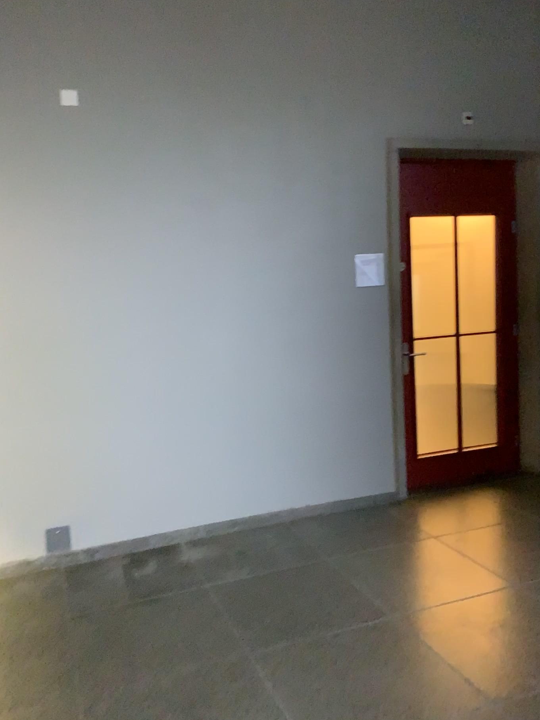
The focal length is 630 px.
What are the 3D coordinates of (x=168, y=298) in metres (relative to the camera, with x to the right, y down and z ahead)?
(-0.61, -0.37, 3.76)

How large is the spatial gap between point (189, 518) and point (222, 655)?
1.36m

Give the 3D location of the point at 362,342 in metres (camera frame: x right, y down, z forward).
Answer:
(0.62, -0.12, 4.25)

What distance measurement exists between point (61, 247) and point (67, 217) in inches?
6.7

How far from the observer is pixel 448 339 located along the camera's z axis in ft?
15.4

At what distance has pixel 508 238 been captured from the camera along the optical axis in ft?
15.4

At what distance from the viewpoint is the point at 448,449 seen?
4.82 meters

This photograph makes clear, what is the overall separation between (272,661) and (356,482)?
1.90 meters

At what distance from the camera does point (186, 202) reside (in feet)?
12.3

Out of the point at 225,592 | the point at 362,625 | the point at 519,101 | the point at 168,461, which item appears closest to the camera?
the point at 362,625

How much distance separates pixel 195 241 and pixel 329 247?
90cm

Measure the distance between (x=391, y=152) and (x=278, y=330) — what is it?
1.44 meters

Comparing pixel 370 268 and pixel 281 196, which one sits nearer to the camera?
pixel 281 196

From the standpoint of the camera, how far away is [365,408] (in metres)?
4.31

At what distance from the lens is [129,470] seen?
3.76 meters

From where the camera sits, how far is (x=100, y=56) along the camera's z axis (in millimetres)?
3496

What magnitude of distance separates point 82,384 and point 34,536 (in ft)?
2.96

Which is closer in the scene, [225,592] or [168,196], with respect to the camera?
[225,592]

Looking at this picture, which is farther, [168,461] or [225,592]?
[168,461]

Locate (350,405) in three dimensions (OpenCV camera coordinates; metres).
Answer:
(0.54, 0.31, 4.26)

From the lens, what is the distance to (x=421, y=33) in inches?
166

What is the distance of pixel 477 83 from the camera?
438cm

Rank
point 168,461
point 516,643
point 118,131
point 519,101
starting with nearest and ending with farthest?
point 516,643, point 118,131, point 168,461, point 519,101
